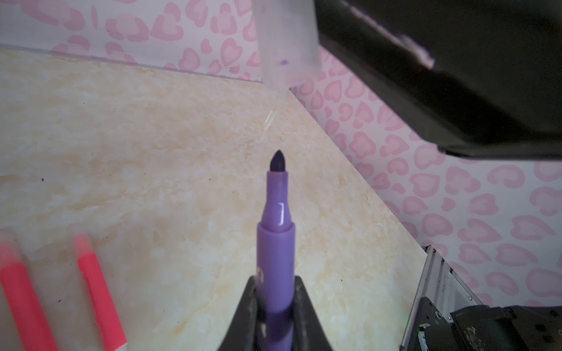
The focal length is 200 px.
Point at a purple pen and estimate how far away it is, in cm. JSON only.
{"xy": [279, 322], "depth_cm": 6.7}
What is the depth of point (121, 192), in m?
0.270
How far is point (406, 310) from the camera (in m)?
0.397
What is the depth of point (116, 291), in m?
0.211
